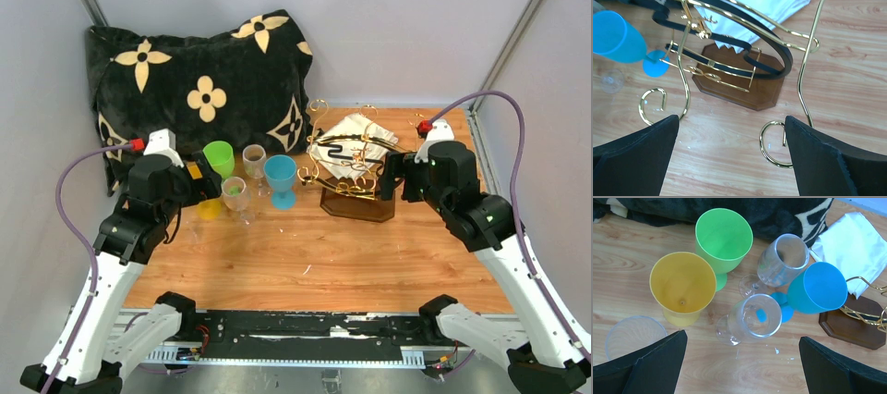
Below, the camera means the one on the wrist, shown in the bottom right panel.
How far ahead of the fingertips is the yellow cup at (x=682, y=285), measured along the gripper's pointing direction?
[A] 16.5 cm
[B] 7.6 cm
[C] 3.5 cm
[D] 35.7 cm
A

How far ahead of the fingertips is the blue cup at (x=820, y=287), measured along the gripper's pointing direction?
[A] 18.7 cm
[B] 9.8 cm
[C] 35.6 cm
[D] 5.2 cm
A

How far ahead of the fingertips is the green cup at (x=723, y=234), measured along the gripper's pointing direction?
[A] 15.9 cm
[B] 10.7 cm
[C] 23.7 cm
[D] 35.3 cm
C

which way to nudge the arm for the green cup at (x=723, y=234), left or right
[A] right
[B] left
B

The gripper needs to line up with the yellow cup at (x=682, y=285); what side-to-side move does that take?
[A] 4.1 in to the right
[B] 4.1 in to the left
B

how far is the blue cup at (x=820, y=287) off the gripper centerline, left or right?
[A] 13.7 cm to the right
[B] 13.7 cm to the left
A

